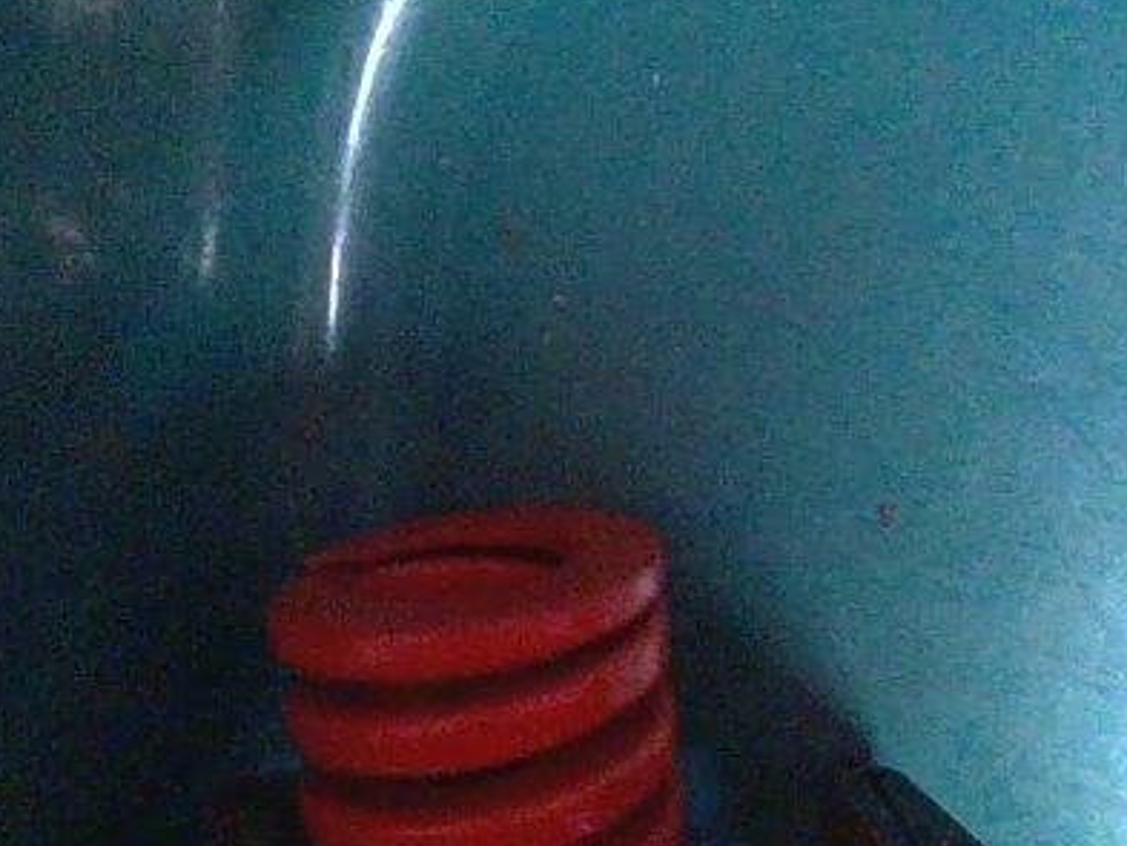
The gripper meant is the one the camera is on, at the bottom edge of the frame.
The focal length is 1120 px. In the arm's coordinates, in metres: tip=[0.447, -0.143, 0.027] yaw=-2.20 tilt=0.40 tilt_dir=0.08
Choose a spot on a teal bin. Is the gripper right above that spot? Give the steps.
Teal bin: pixel (873, 159)
Where the gripper would land: (561, 822)
Offset right in the image ≈ 0.024 m
Offset up in the image ≈ 0.054 m
Image right, in the arm's axes = (cos(yaw), sin(yaw)) = (cos(-2.20), sin(-2.20)) = (-0.589, -0.808)
Image up, in the arm's axes = (-sin(yaw), cos(yaw)) = (0.808, -0.589)
Move = offset right × image right + offset up × image up = 0.024 × (-0.589, -0.808) + 0.054 × (0.808, -0.589) = (0.029, -0.051) m
Goal = tip + move = (0.447, -0.143) + (0.029, -0.051) = (0.476, -0.194) m
Distance to move = √(0.029² + (-0.051)²) = 0.059 m
Lined up (within 0.02 m)? 0.059 ≥ 0.02, so no
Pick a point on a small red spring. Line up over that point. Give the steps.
Small red spring: pixel (480, 704)
Where the gripper would land: (561, 822)
Offset right in the image ≈ 0.000 m
Offset up in the image ≈ 0.017 m
Image right, in the arm's axes = (cos(yaw), sin(yaw)) = (cos(-2.20), sin(-2.20)) = (-0.589, -0.808)
Image up, in the arm's axes = (-sin(yaw), cos(yaw)) = (0.808, -0.589)
Move = offset right × image right + offset up × image up = 0.000 × (-0.589, -0.808) + 0.017 × (0.808, -0.589) = (0.014, -0.010) m
Goal = tip + move = (0.447, -0.143) + (0.014, -0.010) = (0.461, -0.153) m
Distance to move = √(0.014² + (-0.010)²) = 0.017 m
Lined up already (within 0.02 m)? 0.017 < 0.02, so yes
